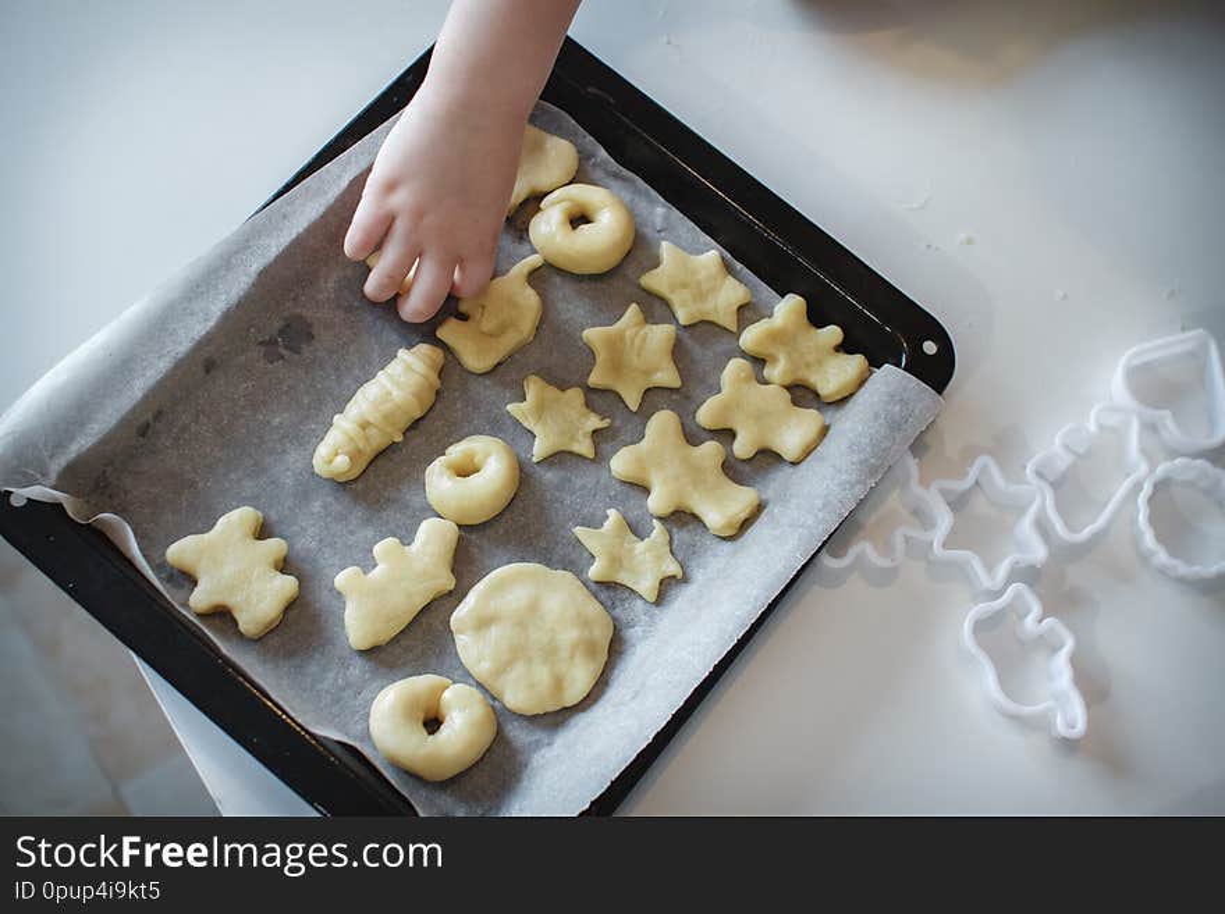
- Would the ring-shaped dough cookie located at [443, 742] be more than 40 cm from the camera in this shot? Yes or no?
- yes
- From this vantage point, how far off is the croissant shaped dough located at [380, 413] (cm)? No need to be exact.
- That's 97 cm.
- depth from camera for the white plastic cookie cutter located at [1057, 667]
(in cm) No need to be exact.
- Around 98 cm.
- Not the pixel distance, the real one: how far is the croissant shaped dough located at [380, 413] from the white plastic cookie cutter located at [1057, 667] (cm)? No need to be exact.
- They're about 41 cm apart.
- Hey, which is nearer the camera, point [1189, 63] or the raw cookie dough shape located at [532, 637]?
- The raw cookie dough shape located at [532, 637], by the look of it.
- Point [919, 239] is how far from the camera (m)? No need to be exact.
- Approximately 1.07 m.
